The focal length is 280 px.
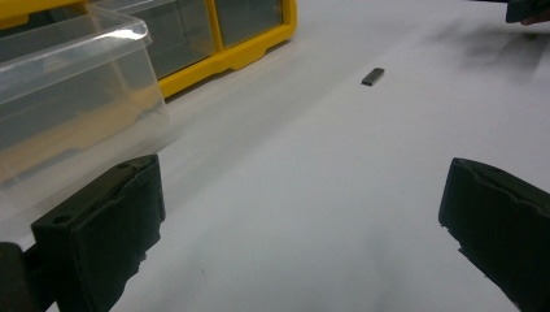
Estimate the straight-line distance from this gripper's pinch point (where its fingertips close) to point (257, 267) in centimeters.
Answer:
7.6

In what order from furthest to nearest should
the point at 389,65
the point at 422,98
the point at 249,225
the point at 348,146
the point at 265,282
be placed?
1. the point at 389,65
2. the point at 422,98
3. the point at 348,146
4. the point at 249,225
5. the point at 265,282

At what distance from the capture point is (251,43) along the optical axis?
1.170 ft

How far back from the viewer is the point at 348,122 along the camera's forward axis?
257mm

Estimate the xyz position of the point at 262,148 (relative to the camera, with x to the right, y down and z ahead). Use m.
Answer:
(-0.010, -0.006, 0.239)

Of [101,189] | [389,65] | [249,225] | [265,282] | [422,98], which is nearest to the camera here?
[101,189]

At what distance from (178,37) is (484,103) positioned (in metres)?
0.308

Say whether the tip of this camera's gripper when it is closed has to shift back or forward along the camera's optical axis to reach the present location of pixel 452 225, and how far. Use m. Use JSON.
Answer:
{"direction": "back", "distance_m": 0.030}

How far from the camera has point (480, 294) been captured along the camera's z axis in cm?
14.2

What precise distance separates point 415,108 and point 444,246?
147 millimetres

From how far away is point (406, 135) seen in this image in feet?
0.779

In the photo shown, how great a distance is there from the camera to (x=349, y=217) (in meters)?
0.181

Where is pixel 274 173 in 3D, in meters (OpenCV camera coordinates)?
(-0.001, 0.013, 0.216)

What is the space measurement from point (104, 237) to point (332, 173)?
170 mm

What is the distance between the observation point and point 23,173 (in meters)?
0.173

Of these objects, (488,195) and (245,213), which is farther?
(245,213)

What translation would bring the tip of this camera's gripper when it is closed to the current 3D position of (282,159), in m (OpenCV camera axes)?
(-0.004, -0.005, 0.114)

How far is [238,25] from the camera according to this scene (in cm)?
34.2

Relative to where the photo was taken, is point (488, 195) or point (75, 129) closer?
point (488, 195)

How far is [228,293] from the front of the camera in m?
0.152

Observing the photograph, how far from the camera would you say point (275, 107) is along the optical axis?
0.286 metres

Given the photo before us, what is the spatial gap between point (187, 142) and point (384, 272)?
0.187m

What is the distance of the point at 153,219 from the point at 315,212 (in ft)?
0.405

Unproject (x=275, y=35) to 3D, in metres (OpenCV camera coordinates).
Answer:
(0.001, -0.164, 0.382)

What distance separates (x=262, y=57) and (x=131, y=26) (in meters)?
0.227

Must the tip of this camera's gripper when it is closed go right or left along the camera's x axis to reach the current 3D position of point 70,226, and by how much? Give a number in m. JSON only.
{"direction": "left", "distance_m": 0.050}
